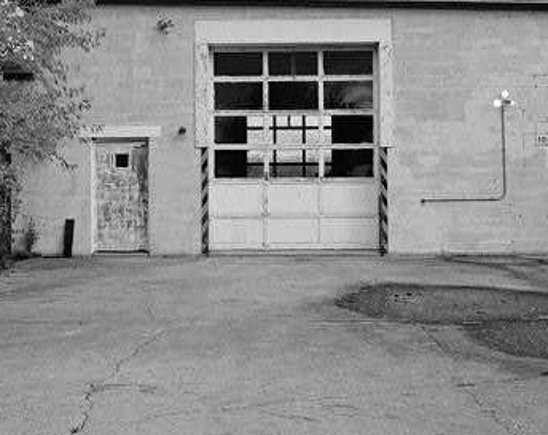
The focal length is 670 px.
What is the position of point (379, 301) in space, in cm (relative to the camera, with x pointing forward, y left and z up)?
(615, -96, -75)

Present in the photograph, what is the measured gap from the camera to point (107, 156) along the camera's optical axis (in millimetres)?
10565

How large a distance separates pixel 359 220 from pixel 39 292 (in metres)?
5.52

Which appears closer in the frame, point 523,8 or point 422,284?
point 422,284

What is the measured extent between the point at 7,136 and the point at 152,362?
13.4 ft

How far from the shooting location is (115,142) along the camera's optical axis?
10.6 meters

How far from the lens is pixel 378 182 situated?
1070 cm

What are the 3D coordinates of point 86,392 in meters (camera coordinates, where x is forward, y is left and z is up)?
(3.51, 0.96, -0.89)

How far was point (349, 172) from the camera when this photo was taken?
10880 millimetres

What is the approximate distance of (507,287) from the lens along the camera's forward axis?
7.04 meters

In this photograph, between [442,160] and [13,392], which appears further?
[442,160]

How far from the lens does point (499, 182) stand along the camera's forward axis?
34.2 ft

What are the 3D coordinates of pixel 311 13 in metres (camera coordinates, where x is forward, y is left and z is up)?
(10.43, -0.59, 3.22)

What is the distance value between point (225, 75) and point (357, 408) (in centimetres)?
825

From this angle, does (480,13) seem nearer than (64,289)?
No

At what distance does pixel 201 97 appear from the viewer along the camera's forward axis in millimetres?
10417

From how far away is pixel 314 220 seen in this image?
10928 mm

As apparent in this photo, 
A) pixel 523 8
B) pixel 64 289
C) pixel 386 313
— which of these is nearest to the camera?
pixel 386 313

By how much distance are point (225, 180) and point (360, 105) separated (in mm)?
2493

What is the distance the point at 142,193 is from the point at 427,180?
4.47m

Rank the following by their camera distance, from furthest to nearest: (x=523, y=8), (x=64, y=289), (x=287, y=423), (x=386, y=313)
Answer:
(x=523, y=8)
(x=64, y=289)
(x=386, y=313)
(x=287, y=423)

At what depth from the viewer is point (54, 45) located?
7398 millimetres

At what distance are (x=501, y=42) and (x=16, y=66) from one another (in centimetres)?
723
